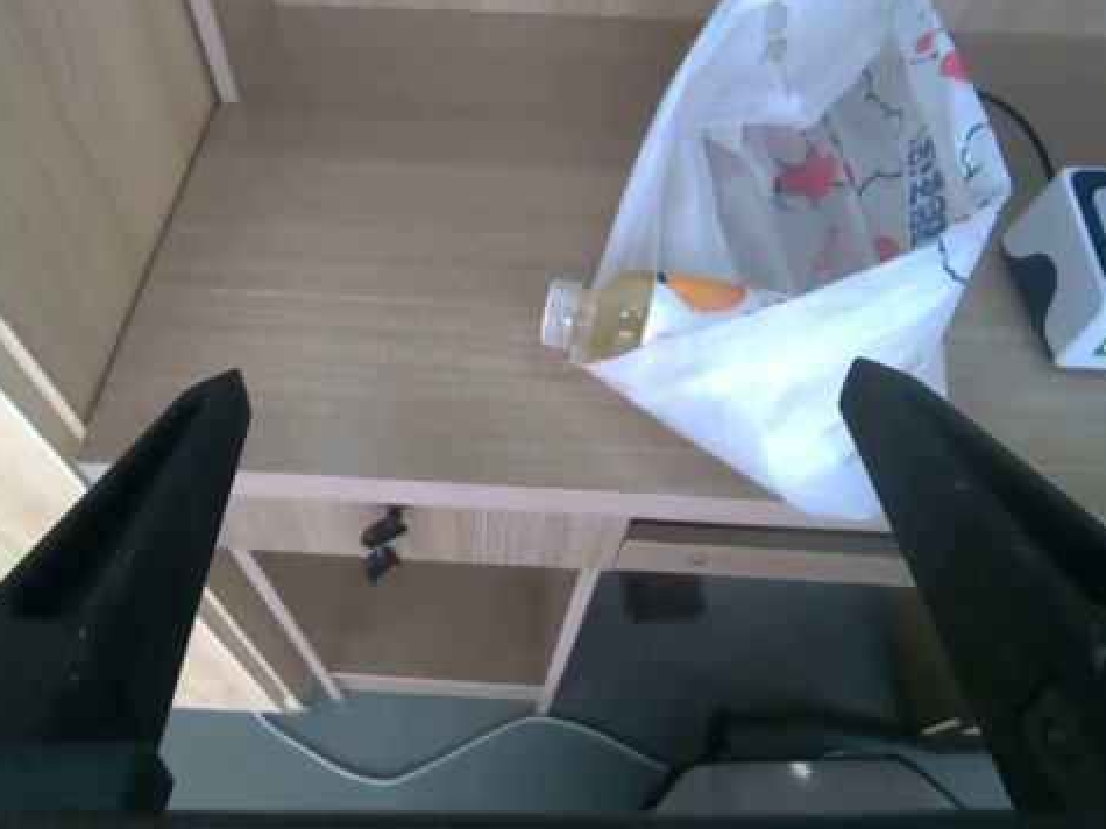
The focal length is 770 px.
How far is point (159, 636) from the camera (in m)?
0.10
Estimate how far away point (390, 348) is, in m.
0.46
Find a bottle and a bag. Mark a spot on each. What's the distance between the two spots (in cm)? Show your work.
Bottle: pixel (601, 324), depth ≈ 41.4 cm
Bag: pixel (820, 185), depth ≈ 52.6 cm
Gap across the image ≈ 20.4 cm
Depth gap = 52.6 − 41.4 = 11.2 cm
Total distance = √(gap across the image² + depth gap²) = √(20.4² + 11.2²) = 23.3 cm
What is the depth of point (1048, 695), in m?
0.08
